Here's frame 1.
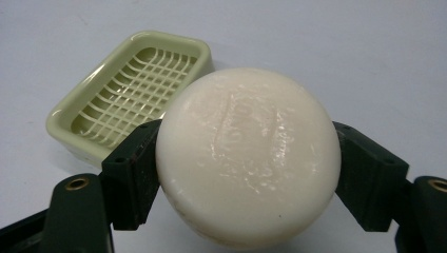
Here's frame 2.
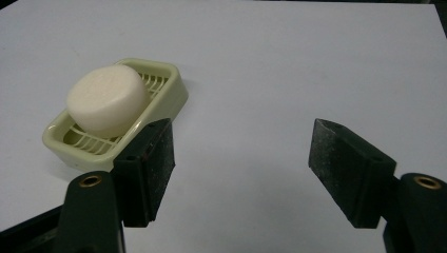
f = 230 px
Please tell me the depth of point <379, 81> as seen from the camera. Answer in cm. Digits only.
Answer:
22.6
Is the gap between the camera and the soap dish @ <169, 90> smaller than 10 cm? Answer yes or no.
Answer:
no
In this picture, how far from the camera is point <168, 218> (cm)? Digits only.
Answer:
16.9
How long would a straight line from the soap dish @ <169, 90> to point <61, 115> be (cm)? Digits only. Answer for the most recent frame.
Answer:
9.9
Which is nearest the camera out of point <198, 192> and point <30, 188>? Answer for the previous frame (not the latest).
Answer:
point <198, 192>
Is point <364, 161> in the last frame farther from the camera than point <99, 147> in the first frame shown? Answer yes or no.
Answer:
no
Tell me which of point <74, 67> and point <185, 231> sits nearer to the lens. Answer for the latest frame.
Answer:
point <185, 231>
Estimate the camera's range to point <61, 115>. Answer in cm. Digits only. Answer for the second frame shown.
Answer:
20.5
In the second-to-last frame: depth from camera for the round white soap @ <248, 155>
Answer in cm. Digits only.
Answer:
7.2
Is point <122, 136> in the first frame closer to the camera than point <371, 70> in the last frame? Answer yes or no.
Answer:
yes
